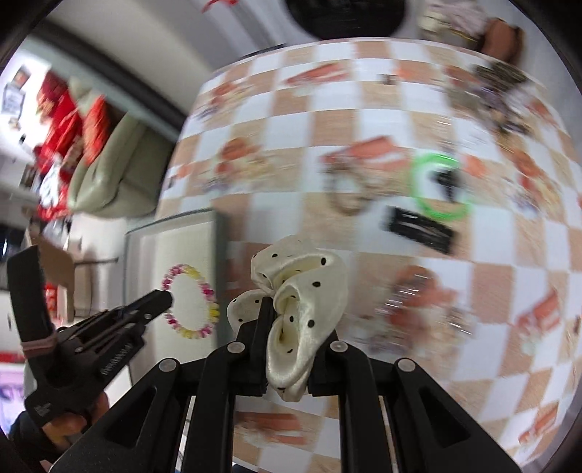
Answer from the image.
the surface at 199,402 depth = 5 centimetres.
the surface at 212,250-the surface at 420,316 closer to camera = The surface at 420,316.
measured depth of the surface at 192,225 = 31 centimetres.
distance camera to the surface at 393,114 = 23 centimetres.
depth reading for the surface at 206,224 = 30 centimetres.
